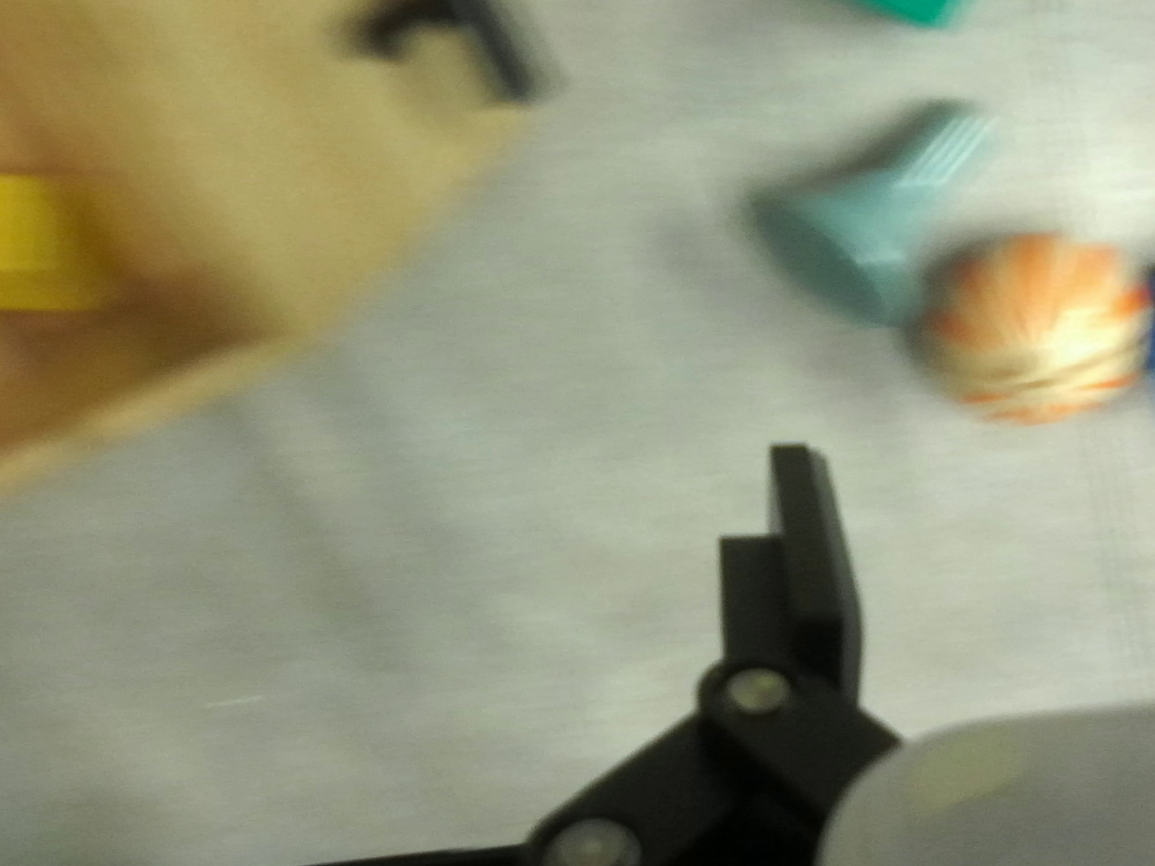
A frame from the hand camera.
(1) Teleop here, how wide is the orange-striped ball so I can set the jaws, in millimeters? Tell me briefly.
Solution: Looks like 61 millimeters.
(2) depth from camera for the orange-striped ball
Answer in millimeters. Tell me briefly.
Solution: Approximately 283 millimeters.
